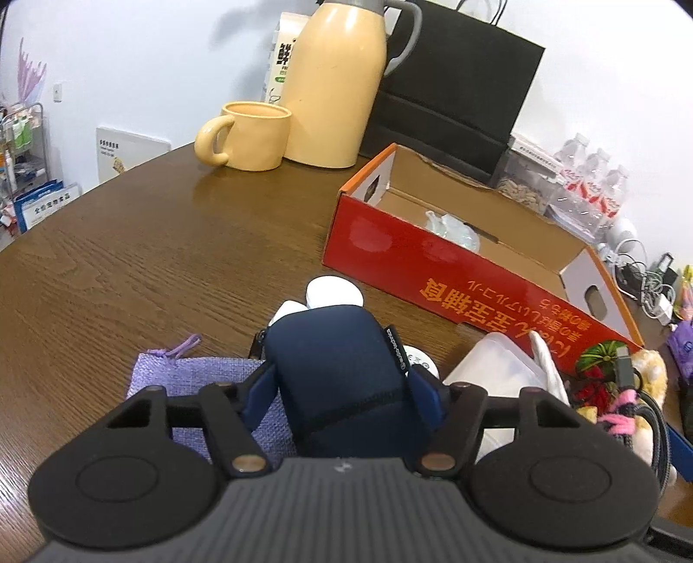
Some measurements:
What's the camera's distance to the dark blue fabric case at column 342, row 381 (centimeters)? About 14.2 centimeters
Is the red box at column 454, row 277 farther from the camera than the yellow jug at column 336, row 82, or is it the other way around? The yellow jug
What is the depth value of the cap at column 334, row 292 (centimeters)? About 23.4 centimeters
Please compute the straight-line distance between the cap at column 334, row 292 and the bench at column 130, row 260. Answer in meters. About 0.171 meters
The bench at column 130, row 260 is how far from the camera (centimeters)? About 22.3 centimeters
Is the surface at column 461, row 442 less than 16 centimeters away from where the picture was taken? Yes
